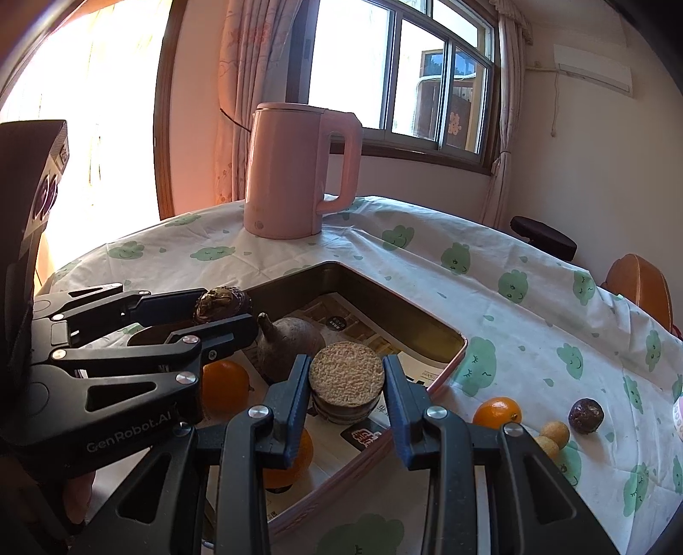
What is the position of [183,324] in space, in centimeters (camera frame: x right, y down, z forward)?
(-11.0, 2.1, 15.5)

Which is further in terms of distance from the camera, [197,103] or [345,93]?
[345,93]

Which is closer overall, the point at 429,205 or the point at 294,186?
the point at 294,186

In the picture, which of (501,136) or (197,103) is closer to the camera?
(197,103)

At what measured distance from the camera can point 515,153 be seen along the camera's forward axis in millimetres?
1735

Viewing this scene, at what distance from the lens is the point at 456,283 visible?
322 mm

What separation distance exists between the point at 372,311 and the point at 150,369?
0.623 ft

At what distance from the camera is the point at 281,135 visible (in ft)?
1.049

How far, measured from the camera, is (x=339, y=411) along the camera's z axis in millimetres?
101

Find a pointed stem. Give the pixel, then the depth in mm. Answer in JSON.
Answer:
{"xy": [265, 324], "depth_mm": 156}

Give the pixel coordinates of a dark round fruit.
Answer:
[586,416]

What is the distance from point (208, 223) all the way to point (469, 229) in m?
0.427

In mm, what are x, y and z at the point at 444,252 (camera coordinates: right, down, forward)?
(146, -61, 362)

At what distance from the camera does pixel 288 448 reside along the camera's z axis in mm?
66

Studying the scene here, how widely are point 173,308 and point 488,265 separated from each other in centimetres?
36.3

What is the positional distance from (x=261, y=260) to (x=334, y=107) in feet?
3.786

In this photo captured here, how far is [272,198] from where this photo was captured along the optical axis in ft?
1.211

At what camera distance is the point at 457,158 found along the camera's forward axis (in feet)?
5.285

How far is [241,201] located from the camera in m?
0.486
